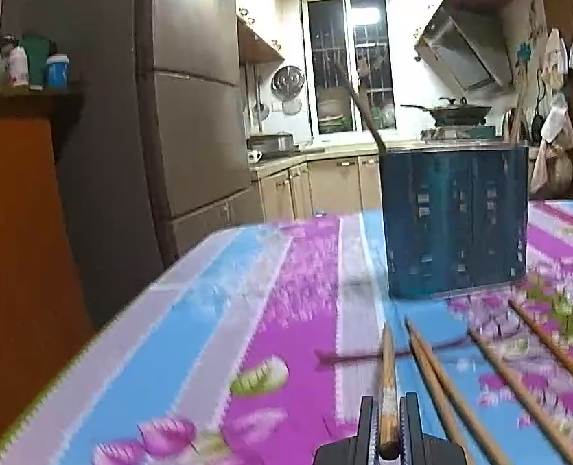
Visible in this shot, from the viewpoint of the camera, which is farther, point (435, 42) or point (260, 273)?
point (435, 42)

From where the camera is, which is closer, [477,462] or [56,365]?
[477,462]

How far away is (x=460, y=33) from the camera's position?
216.1 centimetres

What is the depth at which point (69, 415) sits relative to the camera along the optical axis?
0.279 m

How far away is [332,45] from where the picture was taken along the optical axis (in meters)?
3.594

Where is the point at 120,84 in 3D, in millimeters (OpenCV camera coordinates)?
(-411, -358, 920)

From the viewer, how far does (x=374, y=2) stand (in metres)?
3.425

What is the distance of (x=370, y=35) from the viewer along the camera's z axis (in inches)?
138.99

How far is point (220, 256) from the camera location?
0.650 meters

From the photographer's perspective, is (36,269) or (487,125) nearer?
(36,269)

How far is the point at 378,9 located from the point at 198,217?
326.3cm

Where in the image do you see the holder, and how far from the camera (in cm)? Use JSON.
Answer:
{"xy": [455, 223], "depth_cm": 35.8}

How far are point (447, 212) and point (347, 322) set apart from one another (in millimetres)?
132

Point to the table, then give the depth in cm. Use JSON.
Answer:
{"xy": [224, 350], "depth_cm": 34.6}

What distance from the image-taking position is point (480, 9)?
6.805ft

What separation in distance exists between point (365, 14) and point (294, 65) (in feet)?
2.646

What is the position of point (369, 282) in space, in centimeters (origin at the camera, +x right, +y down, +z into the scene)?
(8.9, 5.3, 44.4)

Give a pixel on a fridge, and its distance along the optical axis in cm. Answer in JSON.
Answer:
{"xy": [148, 69], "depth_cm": 89.6}

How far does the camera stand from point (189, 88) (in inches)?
41.40

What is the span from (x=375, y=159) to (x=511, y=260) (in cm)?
293.3
